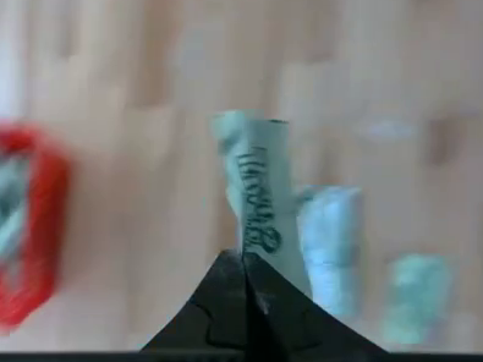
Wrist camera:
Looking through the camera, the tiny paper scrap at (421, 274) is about 25.9 cm away.
